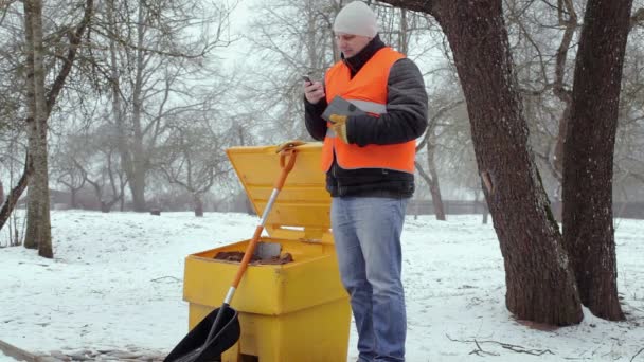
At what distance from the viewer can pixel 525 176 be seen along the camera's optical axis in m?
5.31

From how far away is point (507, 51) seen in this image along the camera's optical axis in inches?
210

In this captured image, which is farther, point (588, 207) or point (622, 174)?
point (622, 174)

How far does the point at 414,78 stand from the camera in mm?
3334

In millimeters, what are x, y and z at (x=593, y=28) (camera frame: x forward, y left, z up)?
(5789, -2211, 1246)

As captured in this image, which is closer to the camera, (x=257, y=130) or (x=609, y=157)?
(x=609, y=157)

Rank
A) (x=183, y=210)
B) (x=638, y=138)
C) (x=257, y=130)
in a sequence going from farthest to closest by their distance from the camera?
(x=183, y=210), (x=257, y=130), (x=638, y=138)

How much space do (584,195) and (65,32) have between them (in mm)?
8305

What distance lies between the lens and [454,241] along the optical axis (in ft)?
50.1

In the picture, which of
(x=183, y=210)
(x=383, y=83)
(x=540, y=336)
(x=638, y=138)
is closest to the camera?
(x=383, y=83)

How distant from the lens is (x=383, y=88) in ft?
11.1

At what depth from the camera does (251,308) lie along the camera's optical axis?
140 inches

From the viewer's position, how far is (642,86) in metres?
10.0

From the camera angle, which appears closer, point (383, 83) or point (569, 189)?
point (383, 83)

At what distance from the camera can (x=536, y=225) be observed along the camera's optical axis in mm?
5355

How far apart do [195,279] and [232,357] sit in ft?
1.54

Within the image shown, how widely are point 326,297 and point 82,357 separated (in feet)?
5.02

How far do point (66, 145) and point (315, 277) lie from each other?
2923 centimetres

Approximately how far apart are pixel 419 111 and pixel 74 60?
920cm

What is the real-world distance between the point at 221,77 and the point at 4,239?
20.5 meters

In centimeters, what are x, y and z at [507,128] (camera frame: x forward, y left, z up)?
(527, -138, 39)

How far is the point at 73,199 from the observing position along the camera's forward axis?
35.4 m

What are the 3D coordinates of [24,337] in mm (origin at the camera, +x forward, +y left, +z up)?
(4695, 1961, -1031)
